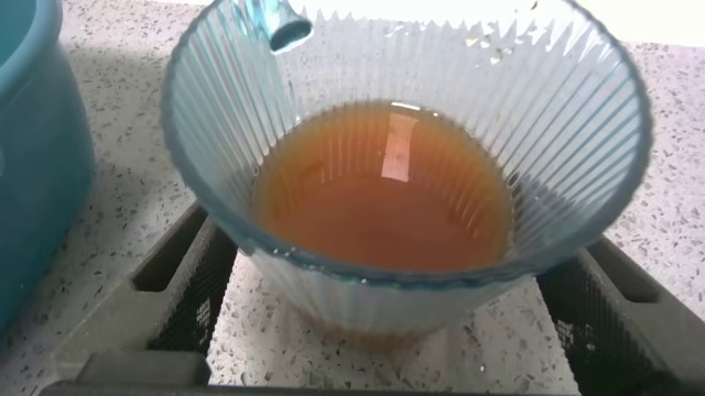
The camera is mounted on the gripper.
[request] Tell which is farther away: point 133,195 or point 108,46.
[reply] point 108,46
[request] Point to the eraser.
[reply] I don't see an eraser.
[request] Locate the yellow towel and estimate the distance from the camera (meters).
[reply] I don't see any yellow towel in this image.
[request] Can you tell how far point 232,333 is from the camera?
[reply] approximately 0.141 metres
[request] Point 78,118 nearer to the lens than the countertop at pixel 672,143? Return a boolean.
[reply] true
